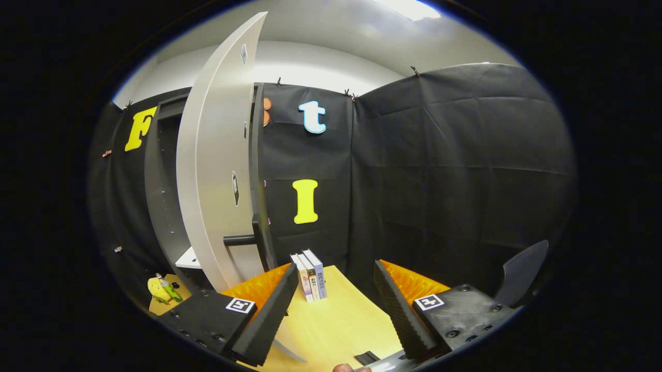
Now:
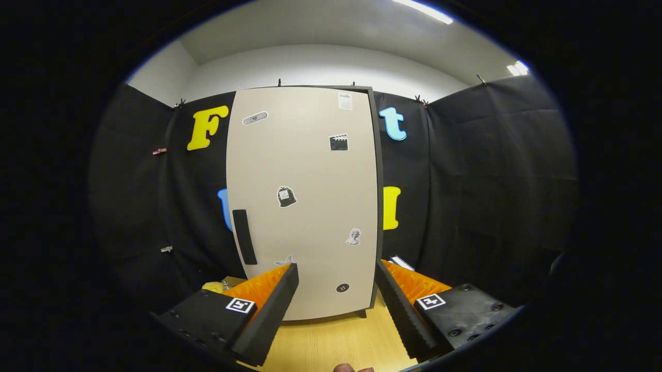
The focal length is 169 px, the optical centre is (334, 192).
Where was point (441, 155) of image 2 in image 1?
[362, 148]
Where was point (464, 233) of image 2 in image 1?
[388, 225]
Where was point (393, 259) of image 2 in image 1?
[305, 252]
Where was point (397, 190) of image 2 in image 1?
[313, 183]
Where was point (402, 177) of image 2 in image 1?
[318, 170]
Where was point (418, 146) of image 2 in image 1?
[339, 139]
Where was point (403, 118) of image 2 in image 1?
[325, 111]
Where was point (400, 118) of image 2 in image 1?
[322, 111]
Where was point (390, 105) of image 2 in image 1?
[313, 99]
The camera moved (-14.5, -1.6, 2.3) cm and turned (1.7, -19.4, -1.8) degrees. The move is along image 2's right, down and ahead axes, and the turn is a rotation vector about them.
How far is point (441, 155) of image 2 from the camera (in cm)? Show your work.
Match in image 1: (362, 148)
Lens distortion: too large to triangulate
Depth by eye ≈ 84.7 cm
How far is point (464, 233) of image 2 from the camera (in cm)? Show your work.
Match in image 1: (388, 225)
Lens distortion: too large to triangulate
Depth by eye ≈ 70.5 cm
